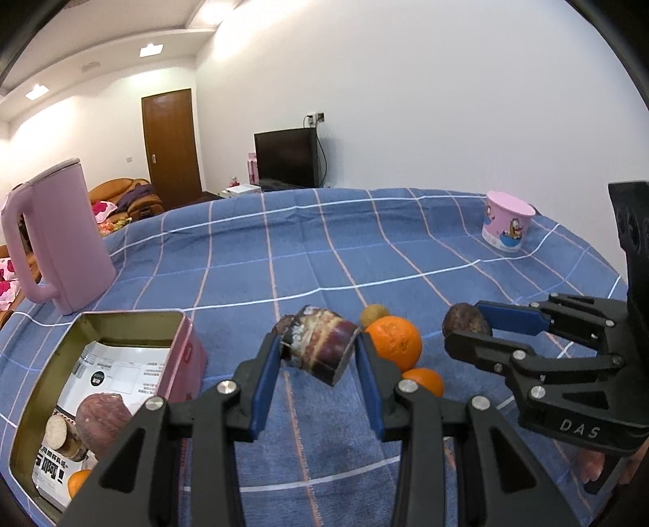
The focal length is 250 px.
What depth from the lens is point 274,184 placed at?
1906 millimetres

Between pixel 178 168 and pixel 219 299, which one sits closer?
pixel 219 299

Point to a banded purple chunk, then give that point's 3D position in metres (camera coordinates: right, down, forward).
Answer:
[319, 350], at (0.001, 0.033, 0.108)

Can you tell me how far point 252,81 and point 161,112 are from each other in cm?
220.3

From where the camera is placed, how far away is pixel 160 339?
0.19 meters

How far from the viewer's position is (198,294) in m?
0.27

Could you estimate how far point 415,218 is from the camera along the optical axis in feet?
1.30

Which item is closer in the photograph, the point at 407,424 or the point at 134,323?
the point at 407,424

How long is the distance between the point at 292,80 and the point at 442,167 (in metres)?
1.35

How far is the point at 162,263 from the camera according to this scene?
0.33 m

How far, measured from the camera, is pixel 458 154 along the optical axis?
90.9 cm

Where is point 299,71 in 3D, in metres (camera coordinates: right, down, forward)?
(-0.130, -1.531, 1.367)

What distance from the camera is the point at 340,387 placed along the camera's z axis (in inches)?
6.57

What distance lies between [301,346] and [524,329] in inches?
5.68

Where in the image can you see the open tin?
[121,324]

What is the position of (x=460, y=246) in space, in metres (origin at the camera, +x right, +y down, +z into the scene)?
(0.232, -0.050, 0.353)

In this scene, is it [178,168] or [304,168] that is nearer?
[304,168]

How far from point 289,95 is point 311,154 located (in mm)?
670

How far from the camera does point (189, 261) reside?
32.9cm
